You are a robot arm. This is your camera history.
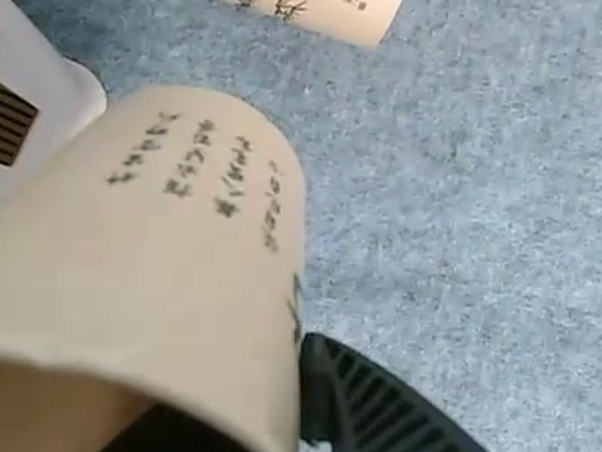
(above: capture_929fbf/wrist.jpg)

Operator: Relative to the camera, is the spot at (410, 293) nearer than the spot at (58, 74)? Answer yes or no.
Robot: no
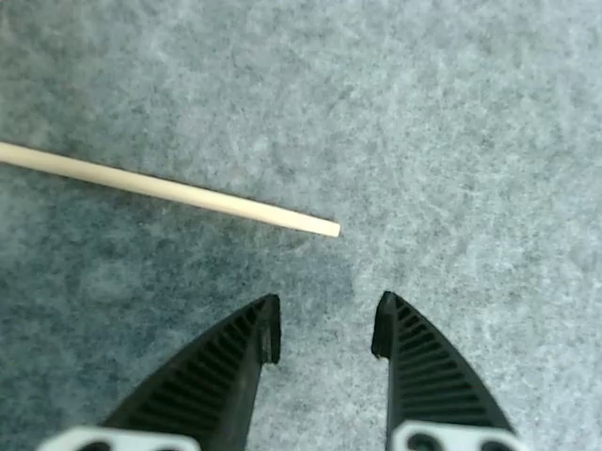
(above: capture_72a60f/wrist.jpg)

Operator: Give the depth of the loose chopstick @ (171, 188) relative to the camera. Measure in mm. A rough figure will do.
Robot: 130 mm
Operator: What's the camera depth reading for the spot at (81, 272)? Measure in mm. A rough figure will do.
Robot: 127 mm
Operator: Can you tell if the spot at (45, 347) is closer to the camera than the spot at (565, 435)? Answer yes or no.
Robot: yes
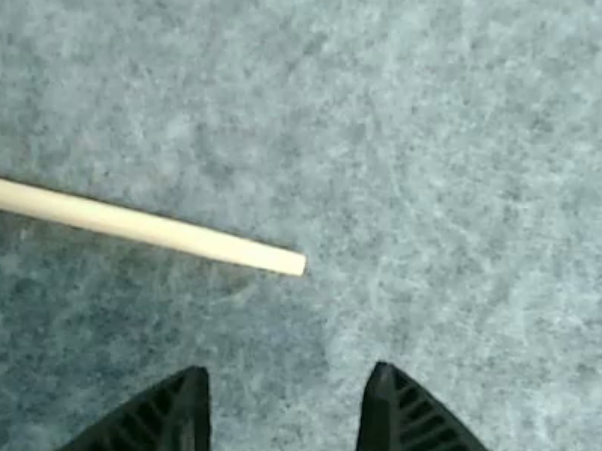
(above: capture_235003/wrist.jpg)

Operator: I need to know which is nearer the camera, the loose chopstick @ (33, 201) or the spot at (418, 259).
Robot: the loose chopstick @ (33, 201)
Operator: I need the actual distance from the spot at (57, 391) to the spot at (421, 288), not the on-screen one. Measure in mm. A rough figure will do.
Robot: 77 mm
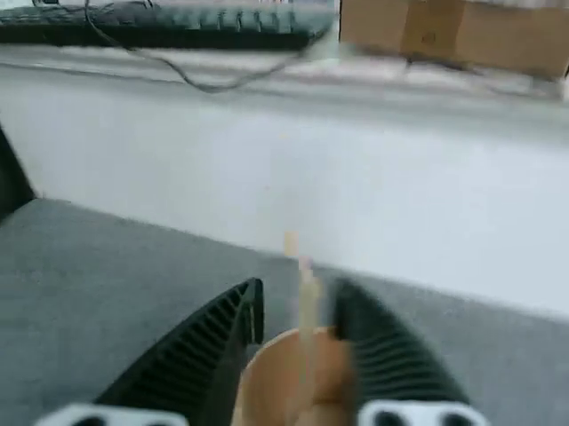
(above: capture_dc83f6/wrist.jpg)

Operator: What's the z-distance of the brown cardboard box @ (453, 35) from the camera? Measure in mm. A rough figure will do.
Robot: 297 mm
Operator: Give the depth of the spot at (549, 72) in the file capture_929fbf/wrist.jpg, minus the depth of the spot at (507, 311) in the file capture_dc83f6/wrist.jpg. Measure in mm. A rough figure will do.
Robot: -134 mm
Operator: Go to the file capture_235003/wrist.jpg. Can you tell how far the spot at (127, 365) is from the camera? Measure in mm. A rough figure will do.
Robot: 131 mm
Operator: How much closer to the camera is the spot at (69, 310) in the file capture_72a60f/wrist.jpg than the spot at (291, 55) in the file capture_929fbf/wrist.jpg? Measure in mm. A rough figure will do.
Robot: 173 mm
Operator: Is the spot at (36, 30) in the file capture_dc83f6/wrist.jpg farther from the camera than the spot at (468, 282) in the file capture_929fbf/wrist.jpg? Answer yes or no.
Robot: yes
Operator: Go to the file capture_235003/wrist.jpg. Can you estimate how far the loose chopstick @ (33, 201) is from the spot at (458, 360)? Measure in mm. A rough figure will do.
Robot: 93 mm
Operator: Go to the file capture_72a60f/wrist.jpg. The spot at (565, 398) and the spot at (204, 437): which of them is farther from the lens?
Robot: the spot at (565, 398)
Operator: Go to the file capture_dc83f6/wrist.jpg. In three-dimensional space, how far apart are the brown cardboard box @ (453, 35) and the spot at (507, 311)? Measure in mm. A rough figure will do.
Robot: 300 mm
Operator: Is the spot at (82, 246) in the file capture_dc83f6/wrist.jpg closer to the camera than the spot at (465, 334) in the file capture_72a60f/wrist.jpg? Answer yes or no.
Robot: no
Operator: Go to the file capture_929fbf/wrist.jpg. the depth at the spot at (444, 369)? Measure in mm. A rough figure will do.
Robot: 295 mm
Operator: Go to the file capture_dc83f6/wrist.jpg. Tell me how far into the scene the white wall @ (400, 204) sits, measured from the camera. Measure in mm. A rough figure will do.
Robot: 410 mm
